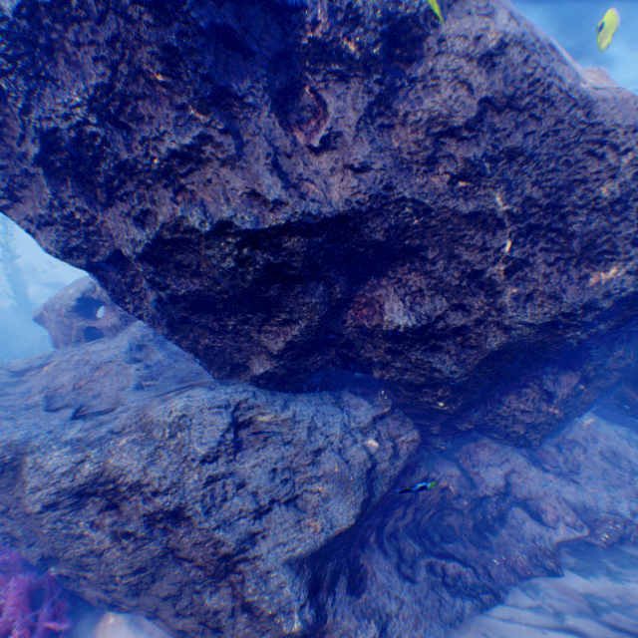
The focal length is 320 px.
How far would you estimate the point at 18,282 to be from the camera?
64.4 ft

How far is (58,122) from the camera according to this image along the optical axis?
3.21 m

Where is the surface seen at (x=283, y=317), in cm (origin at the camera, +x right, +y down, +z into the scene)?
(-45, -2, 407)

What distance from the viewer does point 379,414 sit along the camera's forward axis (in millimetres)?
5371

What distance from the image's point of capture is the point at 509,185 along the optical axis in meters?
3.51

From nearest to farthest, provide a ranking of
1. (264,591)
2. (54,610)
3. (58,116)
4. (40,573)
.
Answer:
(58,116)
(264,591)
(54,610)
(40,573)

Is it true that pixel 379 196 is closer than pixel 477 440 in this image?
Yes

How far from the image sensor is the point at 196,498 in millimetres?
4008

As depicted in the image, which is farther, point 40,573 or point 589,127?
point 40,573

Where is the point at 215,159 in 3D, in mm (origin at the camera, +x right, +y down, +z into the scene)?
(-1050, -1628, 3246)

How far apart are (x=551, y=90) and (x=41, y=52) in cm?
501

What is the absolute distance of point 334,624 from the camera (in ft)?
13.7

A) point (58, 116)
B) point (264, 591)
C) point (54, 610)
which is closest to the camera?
point (58, 116)

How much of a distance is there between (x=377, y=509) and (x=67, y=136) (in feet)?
21.5

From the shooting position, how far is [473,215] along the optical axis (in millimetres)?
3639

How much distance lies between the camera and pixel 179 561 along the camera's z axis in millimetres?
4035

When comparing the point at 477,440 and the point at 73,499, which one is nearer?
the point at 73,499

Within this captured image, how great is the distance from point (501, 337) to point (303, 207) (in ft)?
9.54

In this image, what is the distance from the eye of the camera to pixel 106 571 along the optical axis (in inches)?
165

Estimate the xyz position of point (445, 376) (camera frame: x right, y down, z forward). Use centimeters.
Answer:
(171, 78, 433)

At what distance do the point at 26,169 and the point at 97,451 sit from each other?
11.4 ft

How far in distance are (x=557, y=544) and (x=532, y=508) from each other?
0.72m

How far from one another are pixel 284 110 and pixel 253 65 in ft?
1.64
